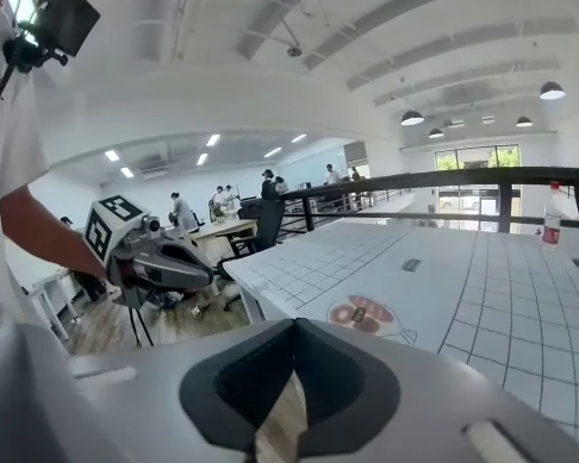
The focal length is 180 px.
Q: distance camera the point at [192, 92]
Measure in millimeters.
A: 2207 mm
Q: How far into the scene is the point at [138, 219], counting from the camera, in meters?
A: 0.22 m
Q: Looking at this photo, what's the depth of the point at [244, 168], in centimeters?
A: 479 cm
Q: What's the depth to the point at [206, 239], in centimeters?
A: 204 cm
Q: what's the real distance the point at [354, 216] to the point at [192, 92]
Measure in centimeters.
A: 301 cm
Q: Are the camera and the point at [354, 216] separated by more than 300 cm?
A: No
